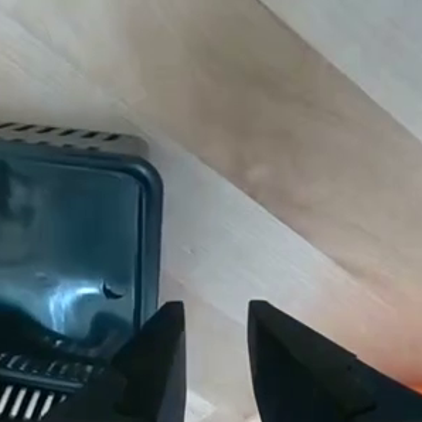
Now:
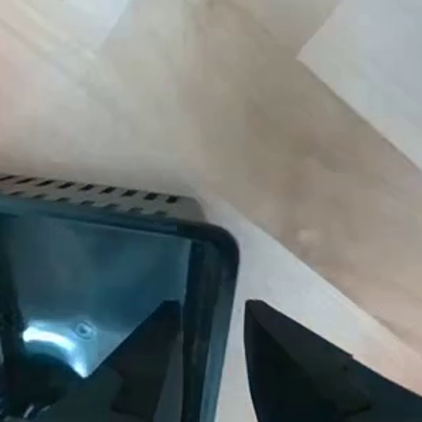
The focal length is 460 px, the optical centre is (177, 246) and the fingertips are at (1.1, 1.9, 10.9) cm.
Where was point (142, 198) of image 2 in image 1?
[80, 136]
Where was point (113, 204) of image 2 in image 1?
[47, 141]
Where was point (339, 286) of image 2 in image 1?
[292, 226]
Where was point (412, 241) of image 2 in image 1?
[365, 177]
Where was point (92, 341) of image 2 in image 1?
[51, 288]
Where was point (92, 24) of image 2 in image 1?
out of view
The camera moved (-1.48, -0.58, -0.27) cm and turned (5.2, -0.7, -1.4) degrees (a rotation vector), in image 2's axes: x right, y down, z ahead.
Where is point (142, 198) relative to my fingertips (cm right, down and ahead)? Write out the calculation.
In image 1: (80, 136)
Lens distortion: small
Corrected for the turn = (80, 136) rotated by (-5.2, 0.7, 1.4) degrees = (90, 177)
Parallax in x = 90 - 142 = -52 px
Pixels from centre = 90 - 177 = -87 px
Depth = (focal length · move right - pixels from centre · move ahead) / parallax = (460 · (-1.48) - (-87) · (-0.27)) / (-52) = (-680.8 - 23.49) / (-52) = -704.29 / (-52) = 13.5 cm
Right of the camera = (x - centre x) · depth / focal length = (142 - 177) · 13.5 / 460 = -1.0 cm
Down from the camera = (y - centre y) · depth / focal length = (198 - 246) · 13.5 / 460 = -1.4 cm
Offset = (right, down, depth) - fingertips = (-1.0, -1.4, 13.5) - (1.1, 1.9, 10.9) = (-2.1, -3.3, 2.6) cm
Between the fingers? no
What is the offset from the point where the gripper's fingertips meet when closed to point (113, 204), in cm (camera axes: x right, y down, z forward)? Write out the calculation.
In image 1: (47, 141)
Lens distortion: small
Corrected for the turn = (47, 141) rotated by (-5.2, 0.7, 1.4) degrees = (57, 181)
Parallax in x = 57 - 113 = -56 px
Pixels from centre = 57 - 177 = -120 px
Depth = (focal length · move right - pixels from centre · move ahead) / parallax = (460 · (-1.48) - (-120) · (-0.27)) / (-56) = (-680.8 - 32.4) / (-56) = -713.2 / (-56) = 12.7 cm
Right of the camera = (x - centre x) · depth / focal length = (113 - 177) · 12.7 / 460 = -1.8 cm
Down from the camera = (y - centre y) · depth / focal length = (204 - 246) · 12.7 / 460 = -1.2 cm
Offset = (right, down, depth) - fingertips = (-1.8, -1.2, 12.7) - (1.1, 1.9, 10.9) = (-2.9, -3.1, 1.8) cm
Between the fingers? no
